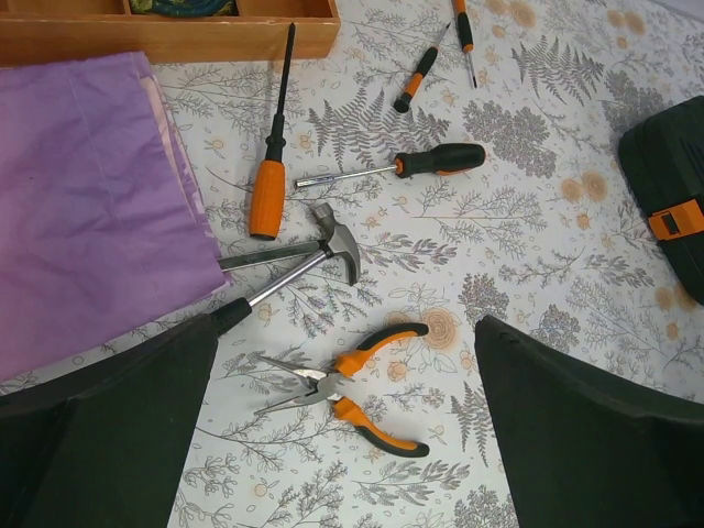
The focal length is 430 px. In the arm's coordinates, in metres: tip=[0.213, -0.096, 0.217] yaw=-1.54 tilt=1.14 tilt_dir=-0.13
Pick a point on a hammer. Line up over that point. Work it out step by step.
Hammer: at (341, 244)
Where the gripper would land: (262, 351)
Error right in the image ≈ 0.061 m
Error up in the image ≈ 0.090 m
Image right, in the arm's axes = (cos(yaw), sin(yaw)) = (cos(-1.54), sin(-1.54)) = (0.031, -1.000)
Image up, in the arm's axes = (-sin(yaw), cos(yaw)) = (1.000, 0.031)
Move = error right × image right + error up × image up = 0.061 × (0.031, -1.000) + 0.090 × (1.000, 0.031) = (0.092, -0.058) m
New position = tip + move = (0.213, -0.096) + (0.092, -0.058) = (0.305, -0.154) m
Length of the move = √(0.092² + (-0.058)²) = 0.109 m
Lined up before moving (within 0.02 m)? 0.109 ≥ 0.02, so no
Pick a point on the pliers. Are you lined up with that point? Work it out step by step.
Pliers: at (321, 382)
Where the gripper would land: (262, 351)
Error right in the image ≈ 0.045 m
Error up in the image ≈ -0.023 m
Image right, in the arm's axes = (cos(yaw), sin(yaw)) = (cos(-1.54), sin(-1.54)) = (0.031, -1.000)
Image up, in the arm's axes = (-sin(yaw), cos(yaw)) = (1.000, 0.031)
Move = error right × image right + error up × image up = 0.045 × (0.031, -1.000) + (-0.023) × (1.000, 0.031) = (-0.022, -0.046) m
New position = tip + move = (0.213, -0.096) + (-0.022, -0.046) = (0.191, -0.142) m
Length of the move = √((-0.022)² + (-0.046)²) = 0.051 m
Lined up (within 0.02 m)? 0.051 ≥ 0.02, so no
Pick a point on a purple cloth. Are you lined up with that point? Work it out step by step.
Purple cloth: at (106, 248)
Where the gripper would land: (262, 351)
Error right in the image ≈ -0.113 m
Error up in the image ≈ 0.067 m
Image right, in the arm's axes = (cos(yaw), sin(yaw)) = (cos(-1.54), sin(-1.54)) = (0.031, -1.000)
Image up, in the arm's axes = (-sin(yaw), cos(yaw)) = (1.000, 0.031)
Move = error right × image right + error up × image up = -0.113 × (0.031, -1.000) + 0.067 × (1.000, 0.031) = (0.063, 0.115) m
New position = tip + move = (0.213, -0.096) + (0.063, 0.115) = (0.276, 0.019) m
Length of the move = √(0.063² + 0.115²) = 0.131 m
Lined up (within 0.02 m)? 0.131 ≥ 0.02, so no
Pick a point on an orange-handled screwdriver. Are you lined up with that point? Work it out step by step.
Orange-handled screwdriver: at (270, 184)
Where the gripper would land: (262, 351)
Error right in the image ≈ -0.004 m
Error up in the image ≈ 0.130 m
Image right, in the arm's axes = (cos(yaw), sin(yaw)) = (cos(-1.54), sin(-1.54)) = (0.031, -1.000)
Image up, in the arm's axes = (-sin(yaw), cos(yaw)) = (1.000, 0.031)
Move = error right × image right + error up × image up = -0.004 × (0.031, -1.000) + 0.130 × (1.000, 0.031) = (0.130, 0.008) m
New position = tip + move = (0.213, -0.096) + (0.130, 0.008) = (0.343, -0.088) m
Length of the move = √(0.130² + 0.008²) = 0.130 m
Lined up (within 0.02 m)? 0.130 ≥ 0.02, so no
